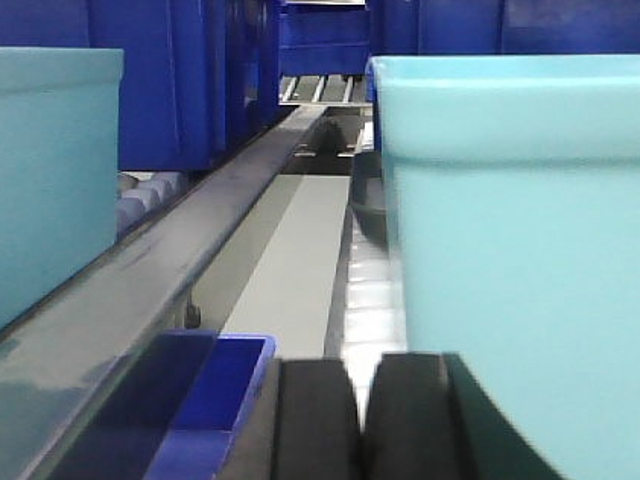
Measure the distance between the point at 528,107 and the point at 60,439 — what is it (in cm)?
16.8

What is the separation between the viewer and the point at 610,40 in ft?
2.099

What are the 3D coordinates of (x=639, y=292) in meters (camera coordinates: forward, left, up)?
(0.197, -0.084, -0.014)

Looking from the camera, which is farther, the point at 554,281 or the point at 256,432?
the point at 554,281

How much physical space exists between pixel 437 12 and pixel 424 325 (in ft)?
1.626

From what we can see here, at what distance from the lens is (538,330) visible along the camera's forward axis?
205 mm

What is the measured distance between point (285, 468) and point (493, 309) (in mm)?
127

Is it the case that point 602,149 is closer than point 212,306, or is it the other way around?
point 602,149

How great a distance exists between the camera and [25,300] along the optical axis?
0.341 metres

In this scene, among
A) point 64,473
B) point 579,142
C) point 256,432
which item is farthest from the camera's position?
point 64,473

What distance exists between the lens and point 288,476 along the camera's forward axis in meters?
0.087

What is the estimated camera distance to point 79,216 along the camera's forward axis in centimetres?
39.1

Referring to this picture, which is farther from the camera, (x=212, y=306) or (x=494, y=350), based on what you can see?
(x=212, y=306)

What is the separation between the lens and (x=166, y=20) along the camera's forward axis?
57.9 centimetres

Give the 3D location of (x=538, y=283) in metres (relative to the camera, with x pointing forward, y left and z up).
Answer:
(0.200, -0.059, -0.012)

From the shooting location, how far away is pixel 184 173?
601 millimetres

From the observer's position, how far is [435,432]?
95 millimetres

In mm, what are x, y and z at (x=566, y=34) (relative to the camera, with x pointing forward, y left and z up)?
(645, -216, 181)

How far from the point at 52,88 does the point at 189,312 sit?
0.400ft

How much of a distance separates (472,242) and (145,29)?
45.1 centimetres

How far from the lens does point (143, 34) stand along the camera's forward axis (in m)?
0.582

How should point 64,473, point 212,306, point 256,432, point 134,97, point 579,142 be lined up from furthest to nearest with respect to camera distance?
1. point 134,97
2. point 212,306
3. point 64,473
4. point 579,142
5. point 256,432

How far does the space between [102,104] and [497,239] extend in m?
0.279
